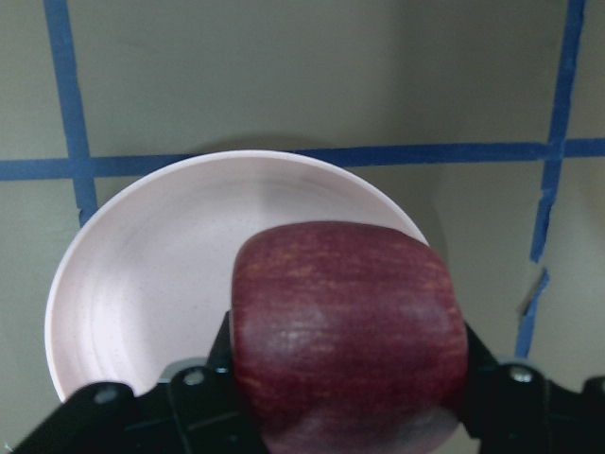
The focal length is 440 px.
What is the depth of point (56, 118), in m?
0.204
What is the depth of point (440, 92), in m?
0.218
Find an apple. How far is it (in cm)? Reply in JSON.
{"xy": [350, 331], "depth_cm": 11.5}
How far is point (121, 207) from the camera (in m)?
0.194
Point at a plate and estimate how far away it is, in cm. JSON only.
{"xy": [139, 298], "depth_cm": 22.8}
